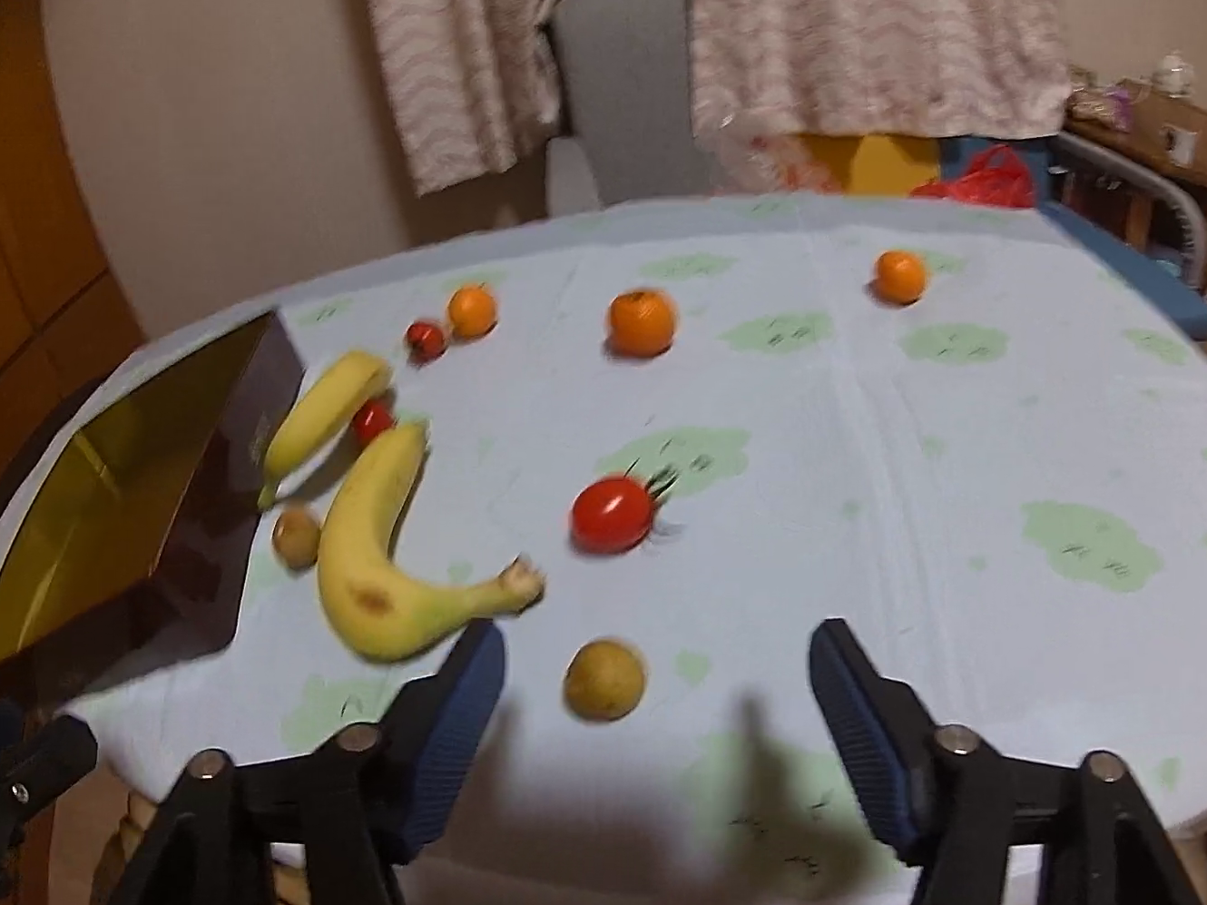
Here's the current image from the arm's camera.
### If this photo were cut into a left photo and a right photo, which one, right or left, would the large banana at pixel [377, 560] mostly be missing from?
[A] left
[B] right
B

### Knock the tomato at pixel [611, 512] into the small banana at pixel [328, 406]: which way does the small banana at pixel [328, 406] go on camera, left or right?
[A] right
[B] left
B

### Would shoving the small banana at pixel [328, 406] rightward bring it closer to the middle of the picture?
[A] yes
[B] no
A

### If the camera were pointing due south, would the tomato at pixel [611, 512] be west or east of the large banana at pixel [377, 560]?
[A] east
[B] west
B

